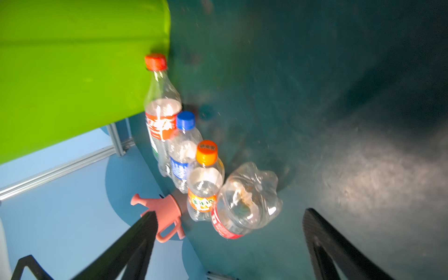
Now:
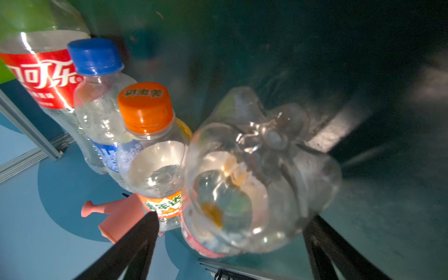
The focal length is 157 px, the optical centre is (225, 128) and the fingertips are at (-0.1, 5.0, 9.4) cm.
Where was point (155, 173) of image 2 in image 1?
[203, 183]
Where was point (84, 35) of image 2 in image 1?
[180, 107]
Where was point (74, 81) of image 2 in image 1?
[171, 128]
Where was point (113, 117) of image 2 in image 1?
[187, 150]
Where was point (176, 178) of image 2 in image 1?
[212, 189]
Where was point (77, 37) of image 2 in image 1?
[178, 109]
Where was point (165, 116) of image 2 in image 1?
[214, 158]
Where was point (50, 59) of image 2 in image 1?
[165, 118]
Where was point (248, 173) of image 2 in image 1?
[250, 198]
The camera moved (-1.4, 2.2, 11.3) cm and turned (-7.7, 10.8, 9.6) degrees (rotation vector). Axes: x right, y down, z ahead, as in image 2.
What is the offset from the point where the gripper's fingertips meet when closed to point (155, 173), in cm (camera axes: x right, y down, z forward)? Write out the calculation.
Match in image 1: (203, 183)
Lens distortion: small
With the camera's turn undone = (203, 183) rotated by (7.7, -10.8, -9.6) degrees = (181, 167)
Disparity in x = 181 - 155 = 26 px
Pixels from centre = 181 - 225 = -44 px
Depth = (focal length · move right - pixels from centre · move ahead) / disparity = (157 · (-1.4) - (-44) · 11.3) / 26 = (-219.8 - (-497.2)) / 26 = 277.4 / 26 = 10.7 cm
Right of the camera ≈ -4.8 cm
Down from the camera ≈ 2.8 cm
From the fingertips = (right, down, depth) - fingertips = (-4.8, 2.8, 10.7) - (-0.1, 5.0, 9.4) = (-4.7, -2.2, 1.3) cm
Between the fingers? no
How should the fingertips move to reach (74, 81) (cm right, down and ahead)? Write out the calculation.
Match in image 1: (171, 128)
Lens distortion: small
With the camera's turn undone = (171, 128) rotated by (7.7, -10.8, -9.6) degrees = (134, 118)
Disparity in x = 134 - 74 = 60 px
Pixels from centre = 134 - 225 = -91 px
Depth = (focal length · move right - pixels from centre · move ahead) / disparity = (157 · (-1.4) - (-91) · 11.3) / 60 = (-219.8 - (-1028.3)) / 60 = 808.5 / 60 = 13.5 cm
Right of the camera ≈ -13.0 cm
Down from the camera ≈ -3.7 cm
From the fingertips = (right, down, depth) - fingertips = (-13.0, -3.7, 13.5) - (-0.1, 5.0, 9.4) = (-12.9, -8.7, 4.1) cm
Between the fingers? no
